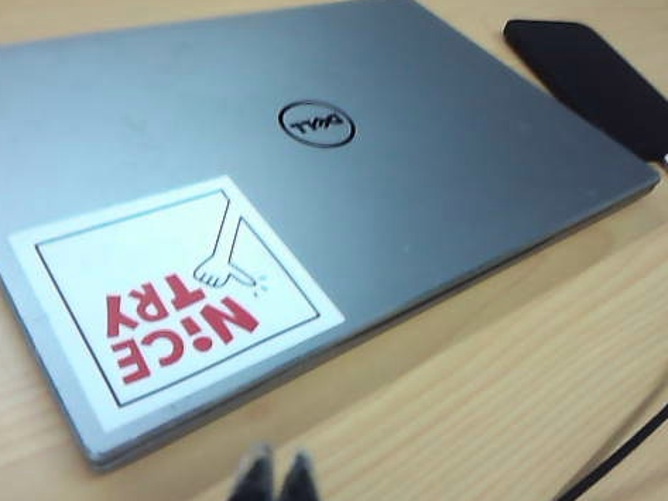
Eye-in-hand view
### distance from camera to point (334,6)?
42.8cm

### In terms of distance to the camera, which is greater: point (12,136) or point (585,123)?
Point (585,123)

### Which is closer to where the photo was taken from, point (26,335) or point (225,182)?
Point (26,335)

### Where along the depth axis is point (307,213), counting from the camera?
27.7cm

